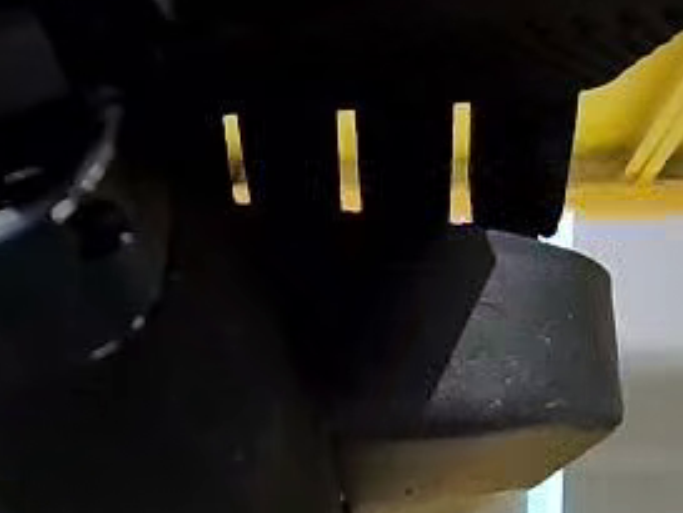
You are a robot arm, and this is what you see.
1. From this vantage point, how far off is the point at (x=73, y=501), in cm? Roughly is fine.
Roughly 6 cm from the viewpoint.
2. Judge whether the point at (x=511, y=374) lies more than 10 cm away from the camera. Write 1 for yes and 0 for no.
0
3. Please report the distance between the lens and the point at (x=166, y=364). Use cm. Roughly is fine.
Maybe 6 cm.
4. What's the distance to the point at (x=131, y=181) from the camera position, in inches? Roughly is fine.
Estimated at 2 in.
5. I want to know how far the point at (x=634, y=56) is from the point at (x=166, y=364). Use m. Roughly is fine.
Around 0.05 m.
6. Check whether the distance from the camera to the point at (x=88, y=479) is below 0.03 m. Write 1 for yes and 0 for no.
0
